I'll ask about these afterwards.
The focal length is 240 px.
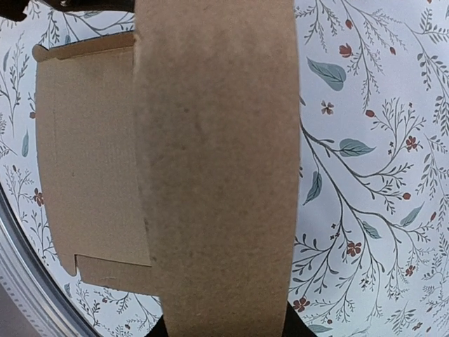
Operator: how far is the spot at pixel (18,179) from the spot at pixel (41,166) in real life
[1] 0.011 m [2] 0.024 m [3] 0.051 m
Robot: 3
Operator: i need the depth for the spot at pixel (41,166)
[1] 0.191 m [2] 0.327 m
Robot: 1
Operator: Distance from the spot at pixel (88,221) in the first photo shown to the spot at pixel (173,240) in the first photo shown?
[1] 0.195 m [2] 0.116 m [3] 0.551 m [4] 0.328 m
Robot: 1
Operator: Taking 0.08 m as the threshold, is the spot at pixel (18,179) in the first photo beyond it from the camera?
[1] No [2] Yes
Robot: 2
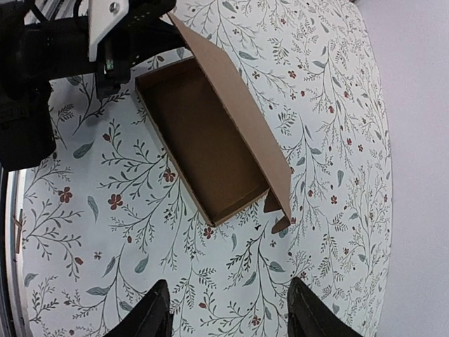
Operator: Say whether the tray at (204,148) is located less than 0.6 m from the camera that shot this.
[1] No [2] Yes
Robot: 2
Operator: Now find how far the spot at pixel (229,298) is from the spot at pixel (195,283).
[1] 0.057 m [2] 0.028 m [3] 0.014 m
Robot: 1
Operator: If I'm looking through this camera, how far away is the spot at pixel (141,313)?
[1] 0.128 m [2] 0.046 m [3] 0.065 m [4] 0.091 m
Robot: 3
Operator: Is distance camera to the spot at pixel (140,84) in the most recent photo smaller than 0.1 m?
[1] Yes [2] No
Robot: 2
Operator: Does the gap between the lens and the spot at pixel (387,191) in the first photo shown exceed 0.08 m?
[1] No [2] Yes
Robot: 2
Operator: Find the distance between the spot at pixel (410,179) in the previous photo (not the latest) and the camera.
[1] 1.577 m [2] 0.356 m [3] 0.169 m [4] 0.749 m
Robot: 3
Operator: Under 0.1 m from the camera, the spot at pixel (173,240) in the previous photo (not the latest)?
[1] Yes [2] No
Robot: 1
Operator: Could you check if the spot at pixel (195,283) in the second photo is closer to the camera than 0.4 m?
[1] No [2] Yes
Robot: 2
